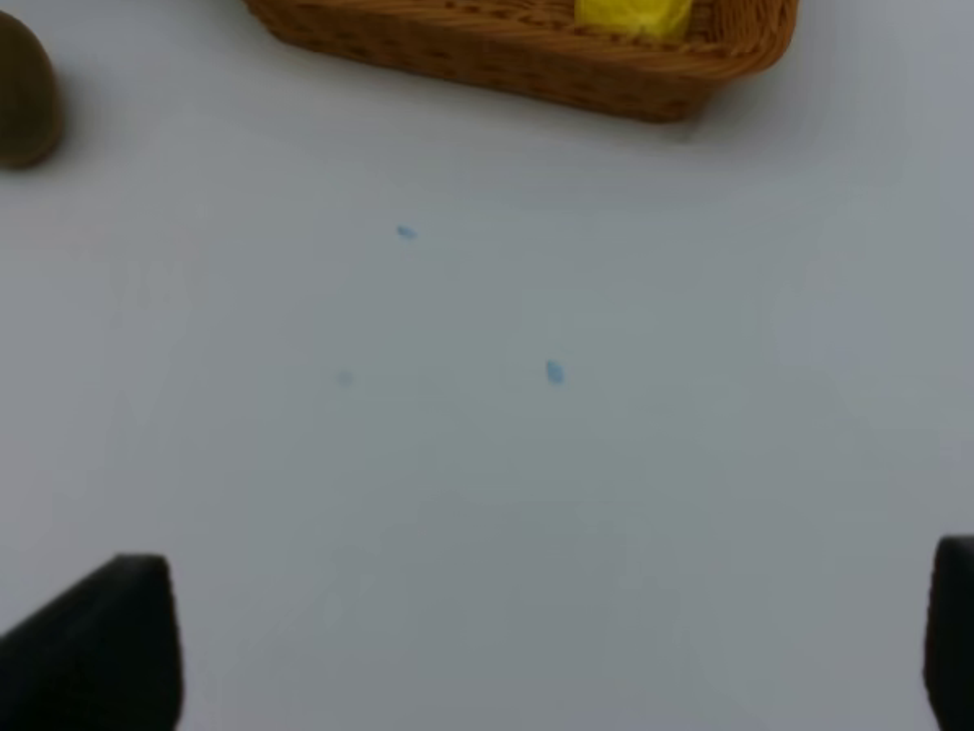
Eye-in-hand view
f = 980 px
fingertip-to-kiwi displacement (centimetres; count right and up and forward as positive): [-22.9, +1.0, +36.6]
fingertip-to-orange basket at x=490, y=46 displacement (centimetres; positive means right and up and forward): [-1.8, +2.5, +39.4]
